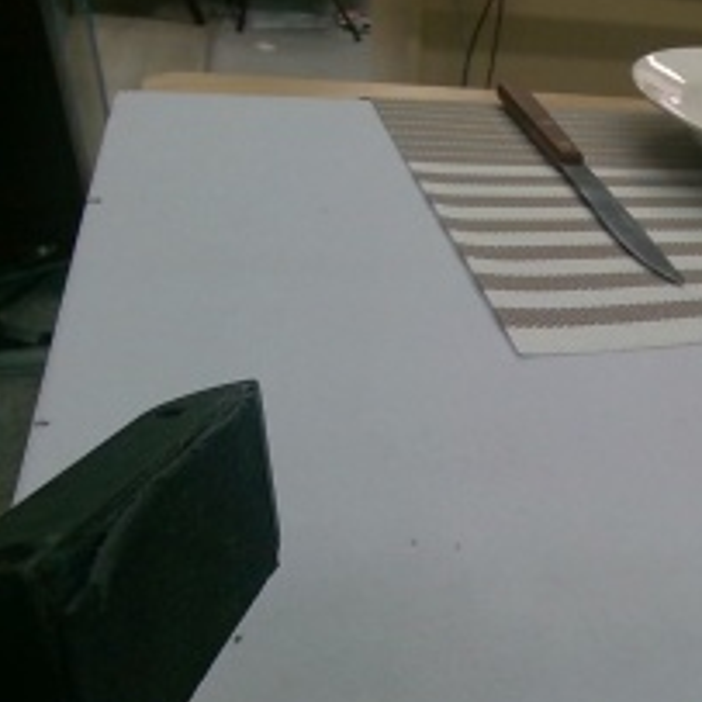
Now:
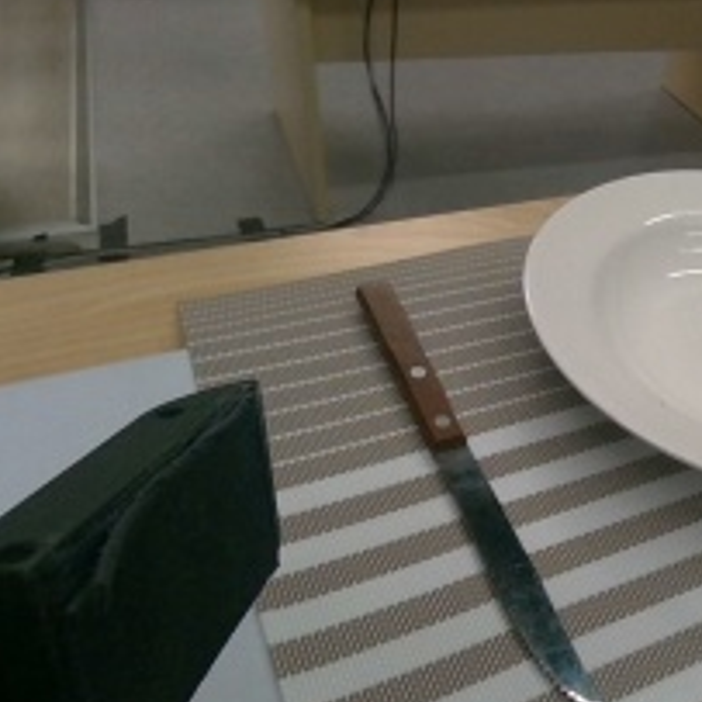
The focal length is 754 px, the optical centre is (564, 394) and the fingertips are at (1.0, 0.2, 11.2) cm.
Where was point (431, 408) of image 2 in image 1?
[557, 138]
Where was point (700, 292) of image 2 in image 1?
out of view
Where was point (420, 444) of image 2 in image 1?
[546, 163]
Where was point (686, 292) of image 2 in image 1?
out of view
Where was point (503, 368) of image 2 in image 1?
[609, 145]
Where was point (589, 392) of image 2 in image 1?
[684, 117]
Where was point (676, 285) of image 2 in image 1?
out of view
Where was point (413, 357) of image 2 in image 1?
[543, 116]
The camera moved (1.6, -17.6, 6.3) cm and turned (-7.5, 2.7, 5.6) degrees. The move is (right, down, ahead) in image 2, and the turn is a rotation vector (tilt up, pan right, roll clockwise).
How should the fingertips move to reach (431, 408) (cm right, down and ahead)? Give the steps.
Match in image 1: (557, 138)
Lens distortion: small
Without the rotation = (557, 138) rotated by (7.5, -2.7, -5.6) degrees = (489, 25)
Shift in y = 25 - 408 = -383 px
Pixels from centre = 25 - 394 = -369 px
Depth = (focal length * move down - pixels from centre * move ahead) / shift = (754 * (-17.6) - (-369) * 6.3) / (-383) = (-13270.4 - (-2324.7)) / (-383) = -10945.7 / (-383) = 28.6 cm
Right of the camera = (x - centre x) * depth / focal length = (431 - 564) * 28.6 / 754 = -5.0 cm
Down from the camera = (y - centre y) * depth / focal length = (408 - 394) * 28.6 / 754 = 0.5 cm
From the fingertips = (right, down, depth) - fingertips = (-5.0, 0.5, 28.6) - (1.0, 0.2, 11.2) = (-6.0, 0.3, 17.4) cm
Is that point where the fingertips would close? no
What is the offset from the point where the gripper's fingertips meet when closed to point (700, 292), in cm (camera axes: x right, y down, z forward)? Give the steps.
Match in image 1: out of view, so can't triangulate
Estimated depth: about 36.1 cm
Right of the camera = (x - centre x) * depth / focal length = (700 - 564) * 36.1 / 754 = 6.5 cm
Down from the camera = (y - centre y) * depth / focal length = (292 - 394) * 36.1 / 754 = -4.9 cm
From the fingertips = (right, down, depth) - fingertips = (6.5, -4.9, 36.1) - (1.0, 0.2, 11.2) = (5.5, -5.1, 24.9) cm
Is that point where the fingertips would close? no
